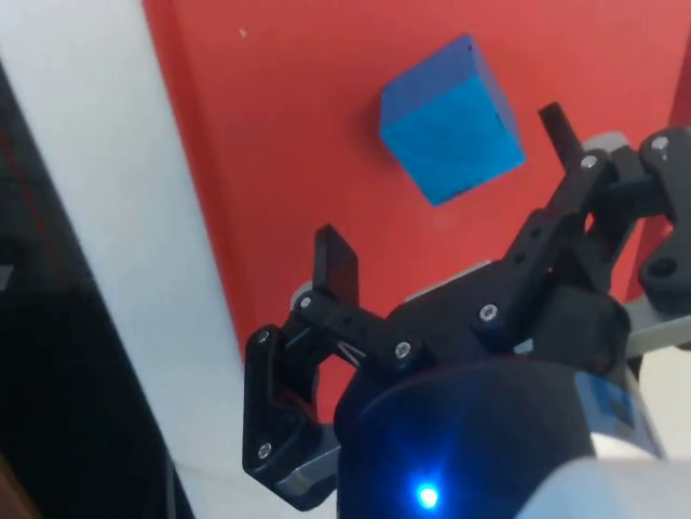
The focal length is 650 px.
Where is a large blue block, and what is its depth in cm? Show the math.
Pixel: (449, 129)
Edges: (415, 67), (480, 183)
Span in the image = √((480 - 415)² + (183 - 67)²) = 133 px
True span ≈ 6.4 cm
Distance = focal length × true span / span in the image = 650 × 6.4 / 133 = 31.3 cm
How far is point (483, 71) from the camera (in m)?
0.288
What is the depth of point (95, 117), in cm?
35.7
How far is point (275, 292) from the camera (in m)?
0.428
